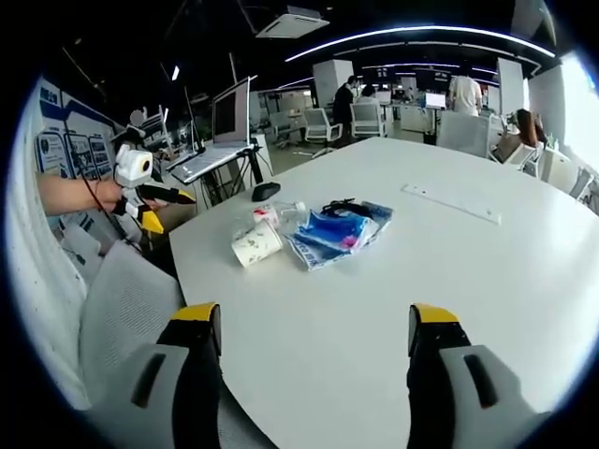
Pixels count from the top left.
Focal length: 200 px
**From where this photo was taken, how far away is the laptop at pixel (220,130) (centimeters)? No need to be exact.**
Roughly 71 cm.

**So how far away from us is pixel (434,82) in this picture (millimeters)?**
Roughly 2061 mm.

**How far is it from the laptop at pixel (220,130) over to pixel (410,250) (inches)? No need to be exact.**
Roughly 32 in.

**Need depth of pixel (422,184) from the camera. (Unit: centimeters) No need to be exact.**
Roughly 51 cm.

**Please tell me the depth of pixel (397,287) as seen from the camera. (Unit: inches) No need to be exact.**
Roughly 10 in.

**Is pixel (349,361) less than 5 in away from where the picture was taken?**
No.

